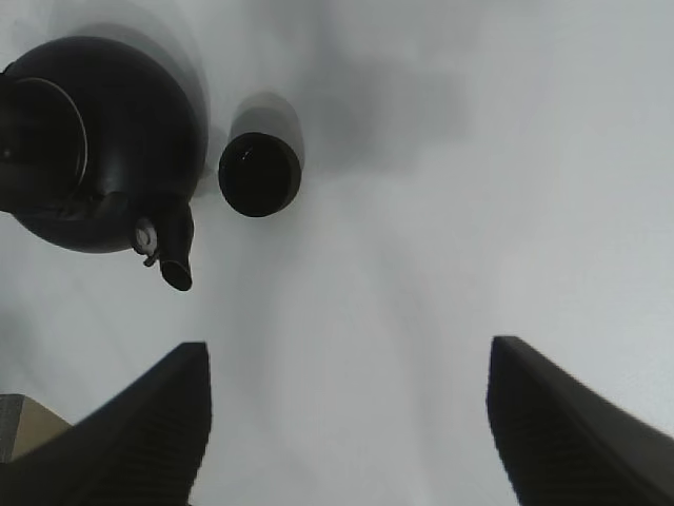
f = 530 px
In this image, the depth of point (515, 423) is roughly 4.1 inches.
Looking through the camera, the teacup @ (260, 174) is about 12.8 inches away.
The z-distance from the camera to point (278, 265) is 13.6 inches.
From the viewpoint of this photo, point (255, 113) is 13.3 inches away.
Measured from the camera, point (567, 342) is 11.7 inches away.
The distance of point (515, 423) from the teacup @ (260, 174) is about 9.8 inches.
